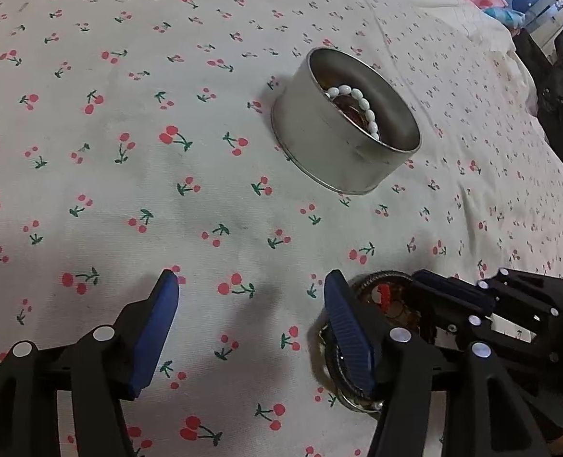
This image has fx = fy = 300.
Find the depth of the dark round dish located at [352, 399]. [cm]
The distance between the lens and the dark round dish located at [352, 399] is 14.4 cm.
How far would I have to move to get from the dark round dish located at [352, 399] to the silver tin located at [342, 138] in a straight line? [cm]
The straight-line distance between the dark round dish located at [352, 399] and the silver tin located at [342, 138] is 14.7 cm.
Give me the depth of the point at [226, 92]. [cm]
The distance from the camera to the point at [226, 92] is 18.1 cm.
